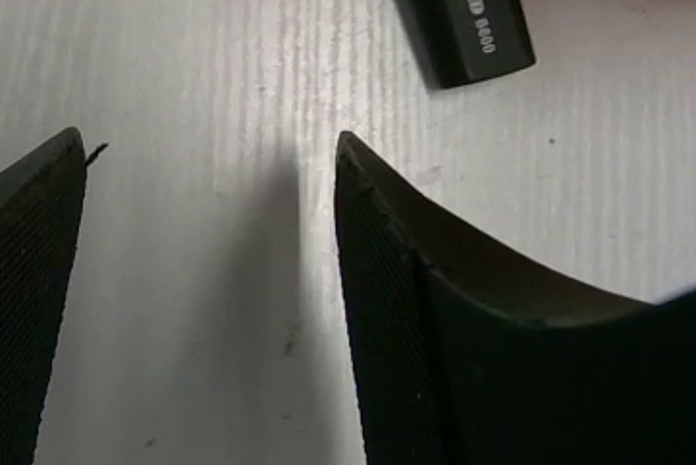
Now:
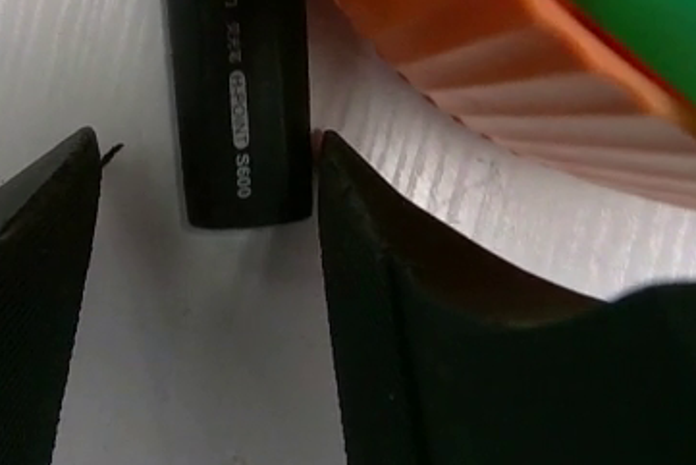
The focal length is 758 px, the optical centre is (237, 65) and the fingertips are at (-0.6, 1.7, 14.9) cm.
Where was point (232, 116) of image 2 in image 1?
out of view
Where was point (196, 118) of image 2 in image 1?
out of view
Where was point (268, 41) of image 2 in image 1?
out of view
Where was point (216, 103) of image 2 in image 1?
out of view
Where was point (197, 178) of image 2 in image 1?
[443, 46]
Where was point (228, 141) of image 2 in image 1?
[465, 10]
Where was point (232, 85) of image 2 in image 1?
out of view
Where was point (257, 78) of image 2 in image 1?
out of view
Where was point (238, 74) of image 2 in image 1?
out of view
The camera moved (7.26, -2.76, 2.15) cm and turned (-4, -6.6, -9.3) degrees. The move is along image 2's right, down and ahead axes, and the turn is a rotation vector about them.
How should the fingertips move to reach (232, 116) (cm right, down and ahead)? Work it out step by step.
Same point in image 1: out of view, so can't triangulate
Depth by eye: about 13.9 cm
Right of the camera = (x - centre x) * depth / focal length = (232 - 237) * 13.9 / 758 = -0.1 cm
Down from the camera = (y - centre y) * depth / focal length = (116 - 65) * 13.9 / 758 = 0.9 cm
Offset = (right, down, depth) - fingertips = (-0.1, 0.9, 13.9) - (-0.6, 1.7, 14.9) = (0.5, -0.8, -1.0) cm
Would the fingertips close on that exact spot? maybe
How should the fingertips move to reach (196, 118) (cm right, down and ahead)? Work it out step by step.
Same point in image 1: out of view, so can't triangulate
Depth by eye: about 14.2 cm
Right of the camera = (x - centre x) * depth / focal length = (196 - 237) * 14.2 / 758 = -0.8 cm
Down from the camera = (y - centre y) * depth / focal length = (118 - 65) * 14.2 / 758 = 1.0 cm
Offset = (right, down, depth) - fingertips = (-0.8, 1.0, 14.2) - (-0.6, 1.7, 14.9) = (-0.2, -0.7, -0.7) cm
Would the fingertips close on that exact spot? yes
